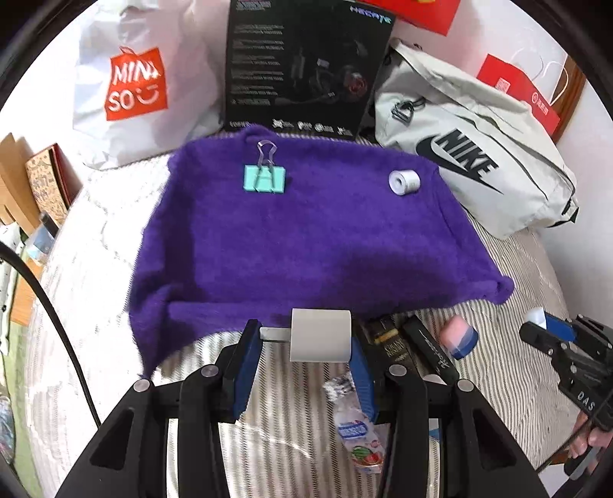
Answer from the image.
nearer the camera? point (413, 376) or point (458, 239)
Answer:
Point (413, 376)
Measure how much further back point (333, 141) is relative to point (446, 367). Give it in centimetres.
Answer:
About 9.9 centimeters
How far off is point (291, 454) from whoever took this picture, in centimetres?
Answer:
About 12.7 centimeters
Which is closer: point (382, 121), point (479, 190)?
Answer:
Point (479, 190)
